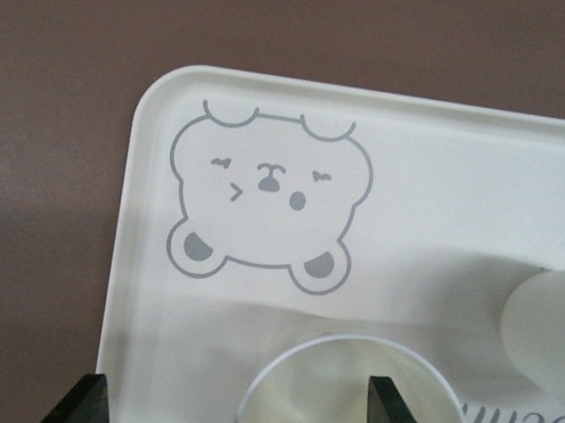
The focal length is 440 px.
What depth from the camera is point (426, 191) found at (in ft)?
0.747

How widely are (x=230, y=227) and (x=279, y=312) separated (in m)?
0.049

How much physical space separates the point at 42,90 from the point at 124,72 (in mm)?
44

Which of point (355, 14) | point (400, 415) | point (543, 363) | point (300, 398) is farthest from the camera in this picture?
point (355, 14)

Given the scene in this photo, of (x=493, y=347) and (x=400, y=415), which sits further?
(x=493, y=347)

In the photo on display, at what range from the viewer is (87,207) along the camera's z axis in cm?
22.3

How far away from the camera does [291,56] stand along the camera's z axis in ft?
0.764

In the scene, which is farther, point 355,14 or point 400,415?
point 355,14

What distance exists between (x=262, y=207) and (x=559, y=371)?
0.472ft

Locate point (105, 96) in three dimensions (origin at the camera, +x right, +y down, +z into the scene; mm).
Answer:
(-92, -60, 228)

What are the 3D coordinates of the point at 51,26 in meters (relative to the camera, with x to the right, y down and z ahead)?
(-0.120, -0.097, 0.229)

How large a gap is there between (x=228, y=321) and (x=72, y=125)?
0.424 ft

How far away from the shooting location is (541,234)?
0.229 meters

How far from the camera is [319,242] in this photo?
0.224 meters

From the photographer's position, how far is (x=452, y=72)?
0.773ft

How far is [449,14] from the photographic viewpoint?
0.780ft

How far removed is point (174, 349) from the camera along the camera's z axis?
217 millimetres

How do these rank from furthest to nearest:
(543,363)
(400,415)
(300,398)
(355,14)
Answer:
(355,14) > (300,398) > (543,363) > (400,415)

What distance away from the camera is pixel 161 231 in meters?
0.221

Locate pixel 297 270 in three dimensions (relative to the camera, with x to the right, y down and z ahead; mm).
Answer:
(8, 30, 222)

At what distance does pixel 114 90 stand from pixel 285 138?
0.092 metres

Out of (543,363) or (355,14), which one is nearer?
(543,363)

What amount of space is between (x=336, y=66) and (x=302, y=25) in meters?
0.028
